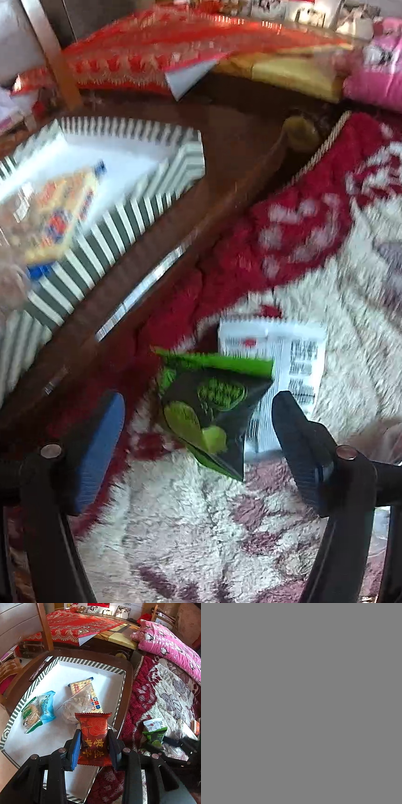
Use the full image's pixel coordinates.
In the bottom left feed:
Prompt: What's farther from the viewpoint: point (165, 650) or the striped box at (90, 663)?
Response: Point (165, 650)

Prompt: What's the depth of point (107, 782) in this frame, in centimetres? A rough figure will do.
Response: 16 cm

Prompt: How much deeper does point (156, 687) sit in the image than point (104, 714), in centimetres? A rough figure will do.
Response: 20 cm

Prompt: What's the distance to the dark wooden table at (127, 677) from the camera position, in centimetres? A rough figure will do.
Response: 30 cm

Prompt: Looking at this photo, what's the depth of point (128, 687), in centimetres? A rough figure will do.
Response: 28 cm

